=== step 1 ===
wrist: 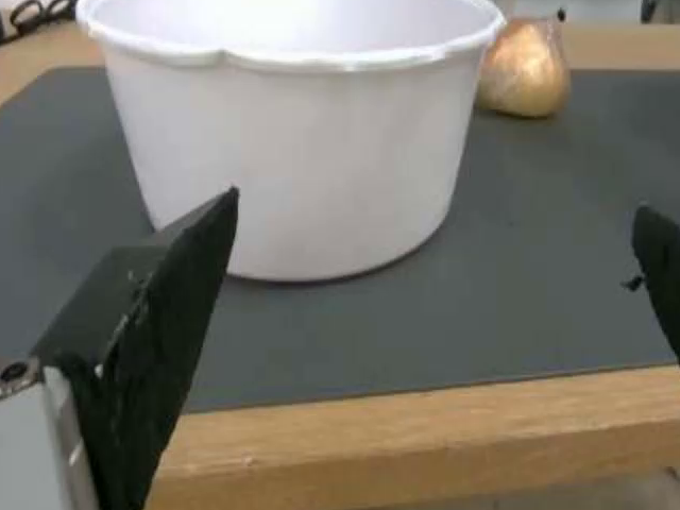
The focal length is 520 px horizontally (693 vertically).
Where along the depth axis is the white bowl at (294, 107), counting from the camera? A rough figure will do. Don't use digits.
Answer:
two hundred fifteen millimetres
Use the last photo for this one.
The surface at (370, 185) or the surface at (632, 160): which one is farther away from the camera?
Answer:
the surface at (632, 160)
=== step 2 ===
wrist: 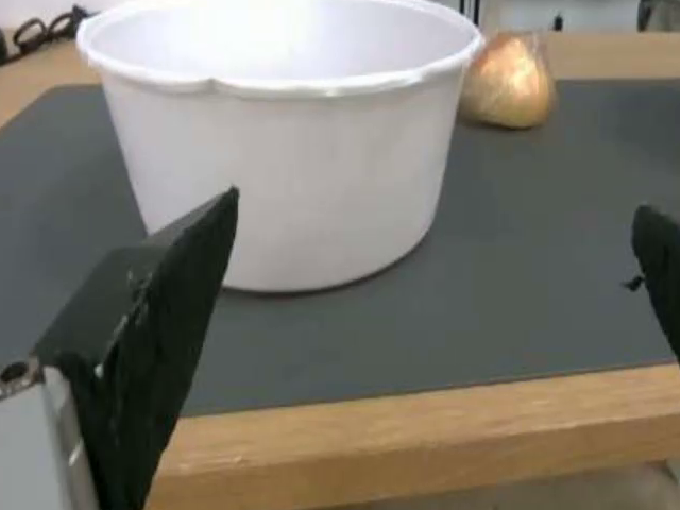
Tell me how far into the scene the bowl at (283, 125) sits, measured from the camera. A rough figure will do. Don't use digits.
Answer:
two hundred thirty millimetres
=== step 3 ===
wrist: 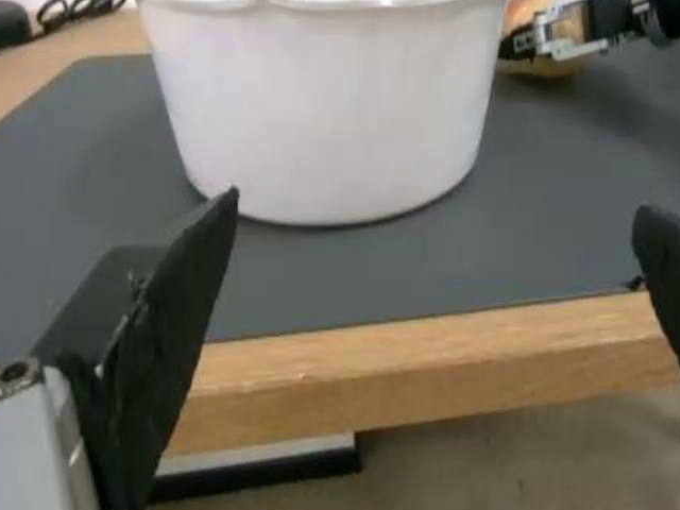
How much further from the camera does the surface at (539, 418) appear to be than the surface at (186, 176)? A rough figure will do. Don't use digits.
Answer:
eight hundred ninety-two millimetres
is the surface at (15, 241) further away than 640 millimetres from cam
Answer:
no
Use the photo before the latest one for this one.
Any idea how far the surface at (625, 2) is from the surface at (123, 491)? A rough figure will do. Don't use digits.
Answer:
three thousand five hundred eighty-five millimetres
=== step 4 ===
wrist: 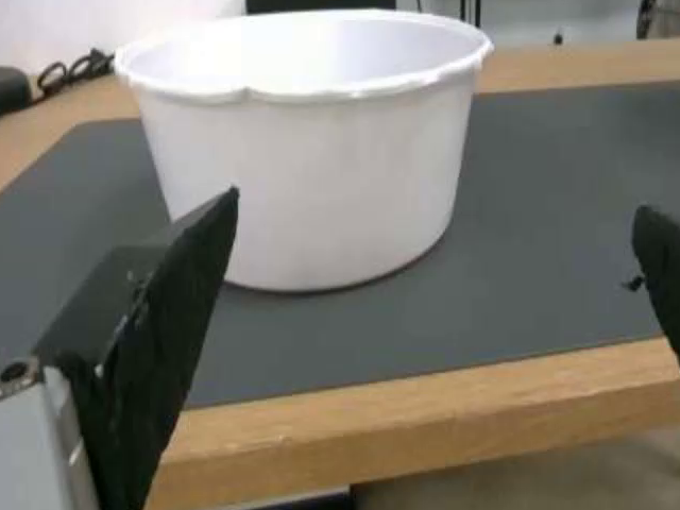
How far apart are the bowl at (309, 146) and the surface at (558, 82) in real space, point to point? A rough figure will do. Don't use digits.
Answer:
four hundred ninety-three millimetres
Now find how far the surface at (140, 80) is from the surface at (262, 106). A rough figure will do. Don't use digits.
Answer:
seventy-one millimetres
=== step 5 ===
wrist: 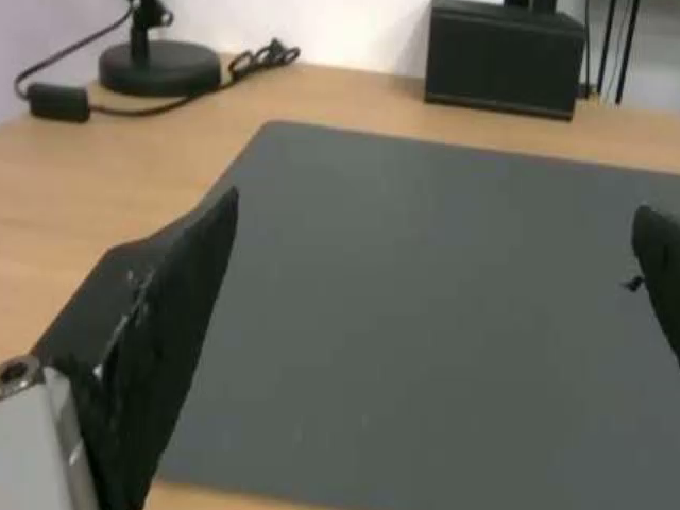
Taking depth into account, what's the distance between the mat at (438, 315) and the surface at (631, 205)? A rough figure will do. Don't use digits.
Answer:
two hundred fifty-seven millimetres
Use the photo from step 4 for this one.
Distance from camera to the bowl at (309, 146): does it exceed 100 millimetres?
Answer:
yes
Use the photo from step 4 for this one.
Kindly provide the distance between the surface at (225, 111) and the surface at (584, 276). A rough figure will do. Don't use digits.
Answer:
two hundred twelve millimetres
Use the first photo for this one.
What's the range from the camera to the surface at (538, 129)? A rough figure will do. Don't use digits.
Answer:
four hundred twenty-five millimetres
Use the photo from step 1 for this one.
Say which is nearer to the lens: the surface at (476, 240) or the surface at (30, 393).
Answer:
the surface at (30, 393)
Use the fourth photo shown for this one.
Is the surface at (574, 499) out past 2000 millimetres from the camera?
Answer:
no
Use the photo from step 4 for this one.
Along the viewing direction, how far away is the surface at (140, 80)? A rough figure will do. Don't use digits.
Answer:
two hundred sixty-eight millimetres
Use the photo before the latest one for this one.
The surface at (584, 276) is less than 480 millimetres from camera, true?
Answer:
yes
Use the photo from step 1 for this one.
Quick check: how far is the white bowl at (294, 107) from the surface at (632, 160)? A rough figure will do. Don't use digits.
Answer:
two hundred ninety-seven millimetres
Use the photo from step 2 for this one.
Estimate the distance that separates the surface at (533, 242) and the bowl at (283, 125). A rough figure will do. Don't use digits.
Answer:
one hundred seventy-six millimetres
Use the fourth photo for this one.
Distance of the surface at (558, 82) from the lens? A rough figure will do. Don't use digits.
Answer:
six hundred twenty-seven millimetres
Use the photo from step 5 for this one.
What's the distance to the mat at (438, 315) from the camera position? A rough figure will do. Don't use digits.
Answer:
three hundred twenty-two millimetres
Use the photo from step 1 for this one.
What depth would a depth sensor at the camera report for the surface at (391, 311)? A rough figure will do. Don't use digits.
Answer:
two hundred fifty-four millimetres
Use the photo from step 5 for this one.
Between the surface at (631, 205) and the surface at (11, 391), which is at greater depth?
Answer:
the surface at (631, 205)
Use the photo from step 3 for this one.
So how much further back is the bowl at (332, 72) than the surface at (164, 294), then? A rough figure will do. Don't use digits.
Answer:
one hundred twenty-eight millimetres
